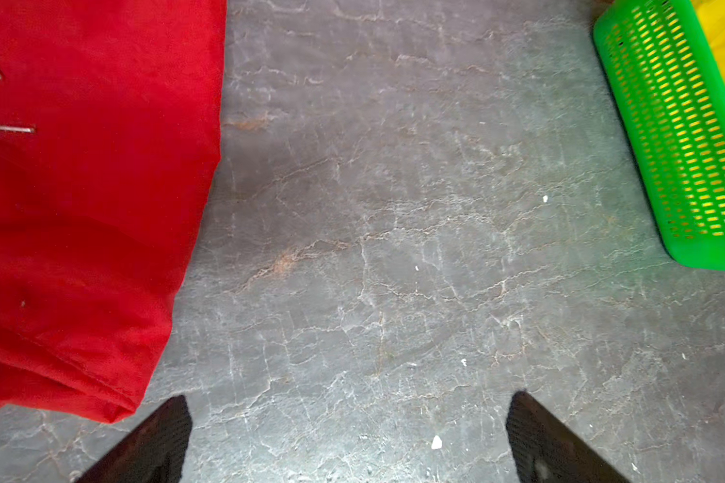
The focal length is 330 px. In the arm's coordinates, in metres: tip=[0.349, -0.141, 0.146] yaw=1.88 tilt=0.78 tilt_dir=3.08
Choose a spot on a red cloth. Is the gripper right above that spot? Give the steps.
Red cloth: pixel (42, 229)
Spot straight below the gripper: (275, 360)
Gap right in the image ≈ -0.122 m
Gap up in the image ≈ 0.066 m
Image right, in the arm's axes = (cos(yaw), sin(yaw)) = (cos(1.88), sin(1.88)) = (-0.304, 0.953)
Image up, in the arm's axes = (-sin(yaw), cos(yaw)) = (-0.953, -0.304)
Move = gap right × image right + gap up × image up = -0.122 × (-0.304, 0.953) + 0.066 × (-0.953, -0.304) = (-0.026, -0.136) m
New position = tip + move = (0.349, -0.141) + (-0.026, -0.136) = (0.323, -0.277) m
Length of the move = √((-0.026)² + (-0.136)²) = 0.138 m
Lined up (within 0.02 m)? 0.138 ≥ 0.02, so no
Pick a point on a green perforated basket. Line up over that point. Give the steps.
Green perforated basket: pixel (718, 229)
Spot straight below the gripper: (275, 360)
Gap right in the image ≈ 0.427 m
Gap up in the image ≈ 0.103 m
Image right, in the arm's axes = (cos(yaw), sin(yaw)) = (cos(1.88), sin(1.88)) = (-0.304, 0.953)
Image up, in the arm's axes = (-sin(yaw), cos(yaw)) = (-0.953, -0.304)
Move = gap right × image right + gap up × image up = 0.427 × (-0.304, 0.953) + 0.103 × (-0.953, -0.304) = (-0.228, 0.376) m
New position = tip + move = (0.349, -0.141) + (-0.228, 0.376) = (0.121, 0.235) m
Length of the move = √((-0.228)² + 0.376²) = 0.440 m
Lined up to begin with (within 0.02 m)? 0.440 ≥ 0.02, so no
